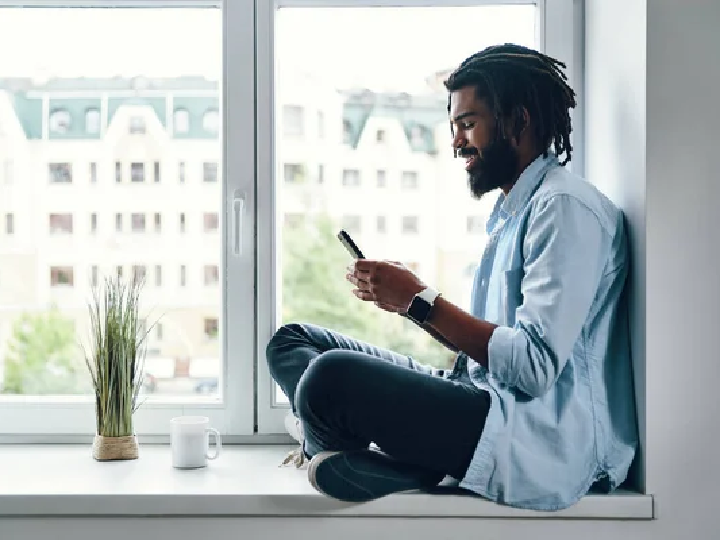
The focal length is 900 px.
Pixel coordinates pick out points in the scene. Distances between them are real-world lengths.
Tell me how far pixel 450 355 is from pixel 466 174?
44 cm

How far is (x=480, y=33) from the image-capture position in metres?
2.06

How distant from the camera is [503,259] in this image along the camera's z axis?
1636mm

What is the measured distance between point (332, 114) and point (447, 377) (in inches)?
27.0

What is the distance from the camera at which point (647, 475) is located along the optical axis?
5.24 feet

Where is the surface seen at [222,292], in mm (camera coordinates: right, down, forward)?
(-313, 51, 2043)

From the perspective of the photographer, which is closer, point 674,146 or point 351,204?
point 674,146

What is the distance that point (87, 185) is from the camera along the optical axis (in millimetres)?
2066

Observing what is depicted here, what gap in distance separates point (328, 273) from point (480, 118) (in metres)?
0.57

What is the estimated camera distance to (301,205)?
2055 millimetres

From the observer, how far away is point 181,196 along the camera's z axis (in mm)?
2064

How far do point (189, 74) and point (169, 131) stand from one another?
0.14m

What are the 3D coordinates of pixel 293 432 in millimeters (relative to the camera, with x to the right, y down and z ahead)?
(-141, 346, 1915)

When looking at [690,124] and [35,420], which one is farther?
[35,420]

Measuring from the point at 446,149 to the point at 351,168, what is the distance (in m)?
0.22

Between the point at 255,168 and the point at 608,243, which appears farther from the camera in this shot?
the point at 255,168

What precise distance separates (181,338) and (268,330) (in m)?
0.21

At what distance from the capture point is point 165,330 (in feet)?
6.80

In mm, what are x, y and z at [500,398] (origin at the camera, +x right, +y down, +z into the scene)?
(239, 219, 1529)

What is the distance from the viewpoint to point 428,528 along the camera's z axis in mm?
1589

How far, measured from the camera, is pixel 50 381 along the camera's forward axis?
209 centimetres
